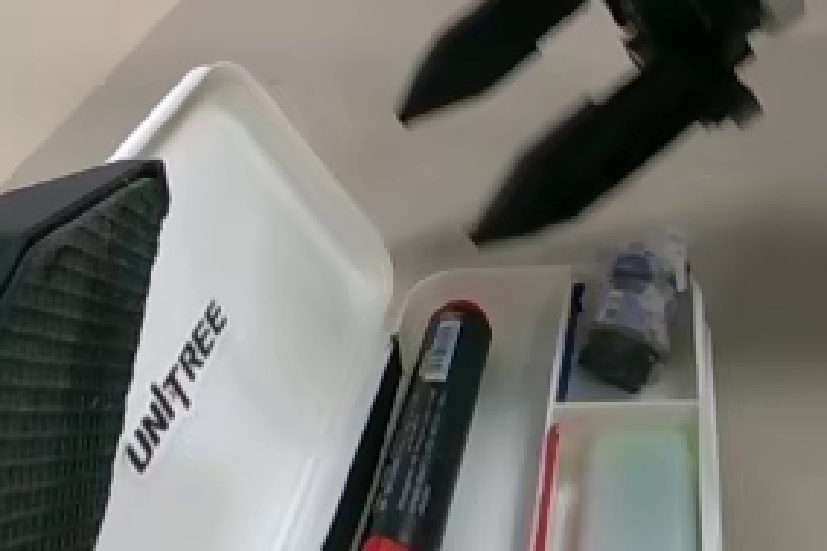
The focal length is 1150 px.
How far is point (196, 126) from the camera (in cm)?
27.7
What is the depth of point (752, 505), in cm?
25.1
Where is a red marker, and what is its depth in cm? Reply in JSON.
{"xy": [409, 497], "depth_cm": 25.5}
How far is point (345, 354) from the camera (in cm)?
30.4
